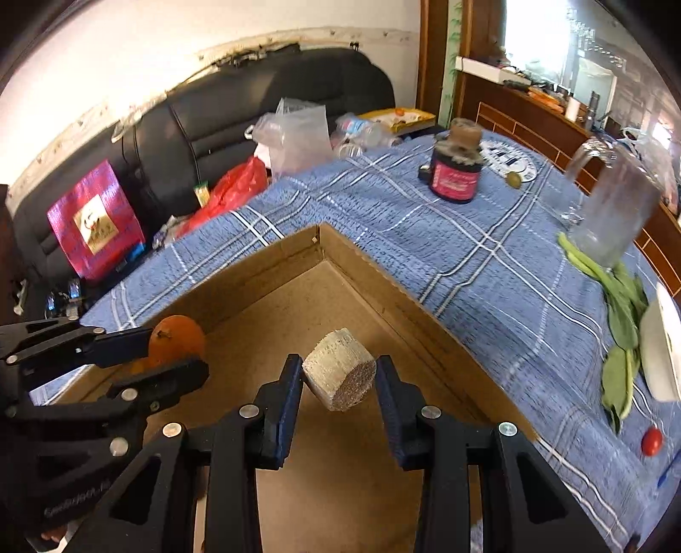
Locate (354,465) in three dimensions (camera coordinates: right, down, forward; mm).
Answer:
(10, 99, 126)

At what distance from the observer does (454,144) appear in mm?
211

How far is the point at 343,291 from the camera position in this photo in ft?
0.635

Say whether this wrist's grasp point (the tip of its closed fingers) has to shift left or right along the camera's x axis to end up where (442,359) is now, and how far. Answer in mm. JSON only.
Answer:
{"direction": "right", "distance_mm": 60}

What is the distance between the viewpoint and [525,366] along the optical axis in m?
0.146

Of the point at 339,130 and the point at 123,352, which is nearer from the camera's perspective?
the point at 123,352

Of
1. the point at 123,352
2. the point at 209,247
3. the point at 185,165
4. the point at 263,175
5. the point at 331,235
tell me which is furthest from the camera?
the point at 185,165

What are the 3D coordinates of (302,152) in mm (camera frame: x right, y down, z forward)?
(-83, -347, 570)

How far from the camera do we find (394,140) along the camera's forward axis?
2.448 feet

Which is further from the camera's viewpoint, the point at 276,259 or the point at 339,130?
the point at 339,130

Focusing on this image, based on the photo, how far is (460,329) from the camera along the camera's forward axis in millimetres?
167

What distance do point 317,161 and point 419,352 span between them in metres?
0.601

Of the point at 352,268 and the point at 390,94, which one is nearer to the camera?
the point at 352,268

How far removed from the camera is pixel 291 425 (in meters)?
0.082

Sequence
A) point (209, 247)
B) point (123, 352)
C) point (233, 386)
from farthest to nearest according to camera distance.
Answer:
point (209, 247)
point (233, 386)
point (123, 352)

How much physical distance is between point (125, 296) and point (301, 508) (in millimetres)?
231

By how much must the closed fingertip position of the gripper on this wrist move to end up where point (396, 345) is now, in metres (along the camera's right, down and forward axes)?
(0.038, -0.002, 0.037)

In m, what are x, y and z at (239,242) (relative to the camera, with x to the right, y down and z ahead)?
(-0.087, -0.046, 0.220)

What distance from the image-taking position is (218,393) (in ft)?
0.498

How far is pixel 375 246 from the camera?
195mm

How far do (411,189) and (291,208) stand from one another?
0.129 meters

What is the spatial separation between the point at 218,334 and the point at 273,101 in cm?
92.5

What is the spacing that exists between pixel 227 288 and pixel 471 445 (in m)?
0.168

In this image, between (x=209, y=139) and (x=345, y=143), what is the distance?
0.474 m

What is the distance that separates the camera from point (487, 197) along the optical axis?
0.851 ft

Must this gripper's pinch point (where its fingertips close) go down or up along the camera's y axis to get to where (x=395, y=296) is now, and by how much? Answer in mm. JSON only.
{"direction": "up", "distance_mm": 35}

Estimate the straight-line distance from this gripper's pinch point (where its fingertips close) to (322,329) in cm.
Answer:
5.0
